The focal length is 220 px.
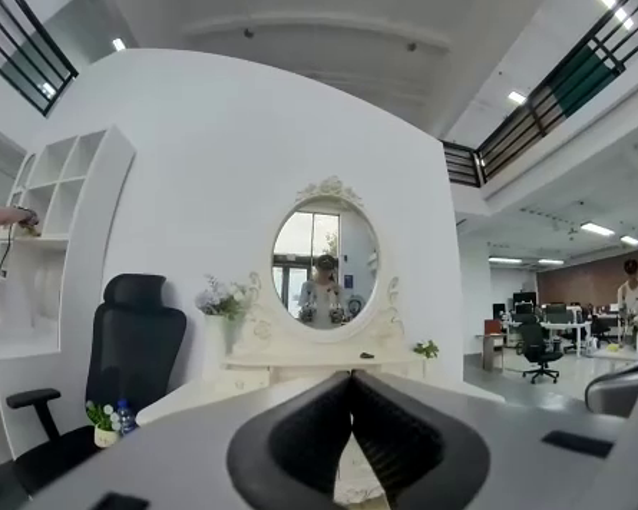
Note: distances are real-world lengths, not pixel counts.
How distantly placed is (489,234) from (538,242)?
53.30 inches

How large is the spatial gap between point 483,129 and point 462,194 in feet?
7.25

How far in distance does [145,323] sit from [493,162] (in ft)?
12.80

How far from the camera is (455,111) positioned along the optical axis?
3.09 m

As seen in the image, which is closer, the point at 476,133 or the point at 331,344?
the point at 331,344

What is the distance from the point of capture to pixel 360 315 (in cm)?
84.5

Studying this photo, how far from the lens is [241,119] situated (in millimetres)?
1091

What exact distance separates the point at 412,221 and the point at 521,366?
13.182ft

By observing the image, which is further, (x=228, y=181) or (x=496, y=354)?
(x=496, y=354)

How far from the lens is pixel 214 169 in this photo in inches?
39.78

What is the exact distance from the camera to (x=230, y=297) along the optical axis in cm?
73.9

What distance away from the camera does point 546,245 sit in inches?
123.23

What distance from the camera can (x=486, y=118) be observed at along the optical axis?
315.5cm

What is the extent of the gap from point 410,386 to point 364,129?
1.27 metres

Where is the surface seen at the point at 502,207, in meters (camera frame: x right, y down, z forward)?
(2.319, -0.657, 2.181)

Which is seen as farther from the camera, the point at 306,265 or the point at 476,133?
the point at 476,133

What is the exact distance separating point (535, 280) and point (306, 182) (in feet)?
19.70

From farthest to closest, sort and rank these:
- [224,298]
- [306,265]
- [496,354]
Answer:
[496,354], [306,265], [224,298]

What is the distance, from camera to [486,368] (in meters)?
2.73

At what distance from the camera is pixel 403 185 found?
1004 millimetres

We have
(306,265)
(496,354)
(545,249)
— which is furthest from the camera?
(545,249)

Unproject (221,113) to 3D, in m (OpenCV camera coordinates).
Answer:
(-0.583, -0.824, 1.117)

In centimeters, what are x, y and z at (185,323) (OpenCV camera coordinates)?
(-55.3, 27.1, 80.6)
